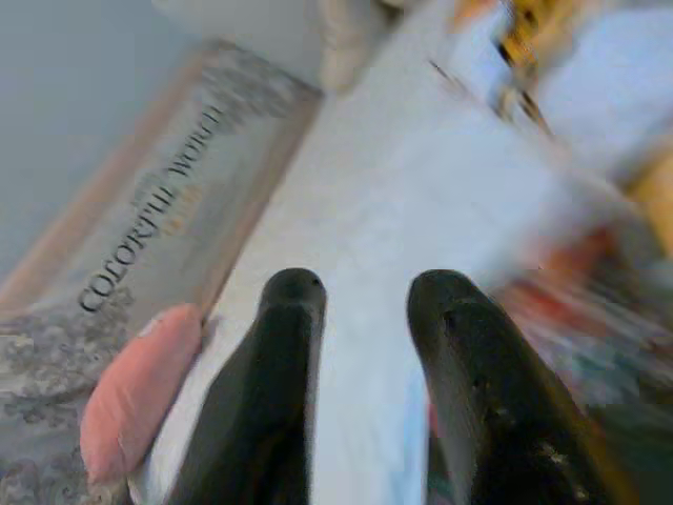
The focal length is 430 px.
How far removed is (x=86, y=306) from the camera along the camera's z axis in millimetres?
1058

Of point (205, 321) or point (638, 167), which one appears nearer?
point (638, 167)

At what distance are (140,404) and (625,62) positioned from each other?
2.885ft

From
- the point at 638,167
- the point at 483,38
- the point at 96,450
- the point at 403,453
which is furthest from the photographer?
the point at 96,450

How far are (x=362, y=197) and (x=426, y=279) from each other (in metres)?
0.476

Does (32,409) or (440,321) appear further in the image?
(32,409)

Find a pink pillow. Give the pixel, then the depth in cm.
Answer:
(138, 388), 81.0 cm

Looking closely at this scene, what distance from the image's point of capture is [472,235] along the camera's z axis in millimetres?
295

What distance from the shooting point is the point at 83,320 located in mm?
1046

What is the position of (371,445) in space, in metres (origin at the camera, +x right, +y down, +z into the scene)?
(0.022, 0.121, 0.265)

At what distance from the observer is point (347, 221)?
56.8cm

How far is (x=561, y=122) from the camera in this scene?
0.659ft

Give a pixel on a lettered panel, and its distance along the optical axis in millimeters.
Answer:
[158,221], 1162 millimeters

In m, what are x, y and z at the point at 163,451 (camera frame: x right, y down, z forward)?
(-0.312, 0.361, 0.763)

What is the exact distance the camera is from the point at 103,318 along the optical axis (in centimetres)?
105.9

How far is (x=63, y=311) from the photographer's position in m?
1.041

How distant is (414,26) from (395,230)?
1.857 feet

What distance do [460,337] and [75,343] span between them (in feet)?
3.857

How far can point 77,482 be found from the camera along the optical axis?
37.42 inches

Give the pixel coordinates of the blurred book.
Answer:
(590, 316)
